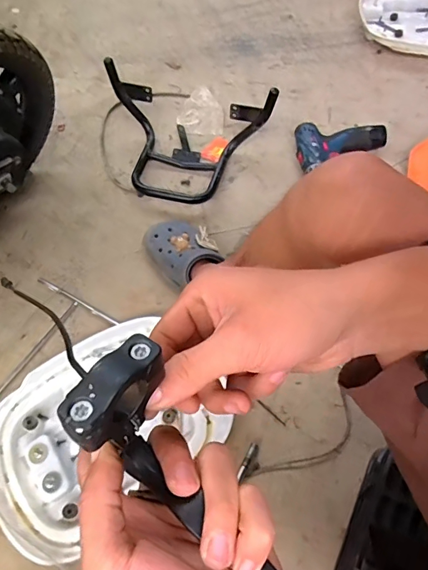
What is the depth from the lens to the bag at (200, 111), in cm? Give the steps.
Edge pixels: (201, 86), (201, 135)
Actual span parallel to the image plane: about 11.3 cm
Span in the image = 135 - 86 = 49 px
Focal length: about 430 px
Distance = focal length * actual span / span in the image = 430 * 11.3 / 49 = 99.2 cm
